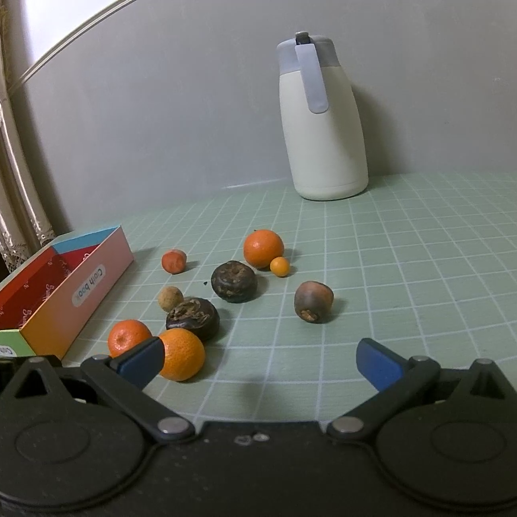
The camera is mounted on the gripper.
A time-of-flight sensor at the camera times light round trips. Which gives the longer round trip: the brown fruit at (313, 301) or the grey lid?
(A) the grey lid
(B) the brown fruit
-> (A)
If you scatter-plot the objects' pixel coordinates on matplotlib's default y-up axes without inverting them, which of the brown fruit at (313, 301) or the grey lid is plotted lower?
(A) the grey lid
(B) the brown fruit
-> (A)
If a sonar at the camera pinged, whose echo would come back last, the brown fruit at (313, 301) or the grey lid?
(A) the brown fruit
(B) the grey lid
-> (B)
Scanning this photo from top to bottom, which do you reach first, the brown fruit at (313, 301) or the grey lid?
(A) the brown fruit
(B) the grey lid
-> (B)
